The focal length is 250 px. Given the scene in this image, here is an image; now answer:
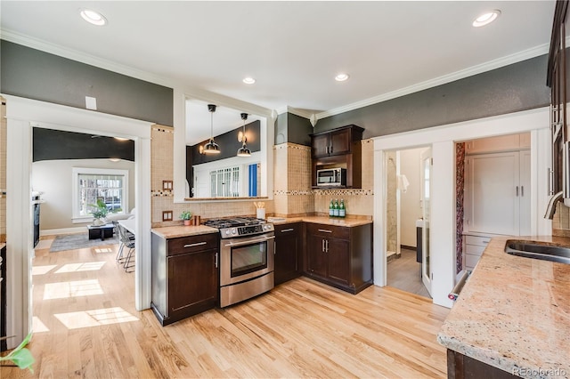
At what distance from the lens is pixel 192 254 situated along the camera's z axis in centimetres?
264

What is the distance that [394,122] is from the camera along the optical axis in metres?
3.38

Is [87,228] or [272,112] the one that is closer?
[272,112]

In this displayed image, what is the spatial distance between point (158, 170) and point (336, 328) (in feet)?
8.58

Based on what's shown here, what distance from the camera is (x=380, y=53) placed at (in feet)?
7.95

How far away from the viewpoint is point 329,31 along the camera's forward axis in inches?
82.4

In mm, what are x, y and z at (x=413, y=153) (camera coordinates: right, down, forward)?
(2844, -797, 5480)

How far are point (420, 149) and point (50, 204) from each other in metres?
9.84

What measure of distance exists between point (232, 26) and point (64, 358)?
120 inches

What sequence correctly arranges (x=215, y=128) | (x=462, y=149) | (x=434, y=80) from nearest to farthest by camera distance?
(x=434, y=80), (x=462, y=149), (x=215, y=128)

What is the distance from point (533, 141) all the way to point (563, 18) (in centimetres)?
128

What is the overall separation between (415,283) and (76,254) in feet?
20.7

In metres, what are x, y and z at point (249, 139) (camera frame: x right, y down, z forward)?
(-0.76, -1.09, 5.39)

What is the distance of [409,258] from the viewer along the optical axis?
191 inches

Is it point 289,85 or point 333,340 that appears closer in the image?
point 333,340

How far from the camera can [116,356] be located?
204 cm

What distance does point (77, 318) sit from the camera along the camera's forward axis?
260 centimetres

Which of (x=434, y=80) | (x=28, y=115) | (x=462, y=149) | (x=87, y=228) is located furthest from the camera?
(x=87, y=228)

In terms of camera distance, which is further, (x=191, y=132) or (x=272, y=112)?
(x=191, y=132)

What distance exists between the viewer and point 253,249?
309 cm

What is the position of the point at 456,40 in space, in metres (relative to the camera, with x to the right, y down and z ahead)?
(1.52, -1.33, 2.20)

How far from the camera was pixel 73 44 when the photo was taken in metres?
2.28

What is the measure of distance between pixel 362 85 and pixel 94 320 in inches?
159
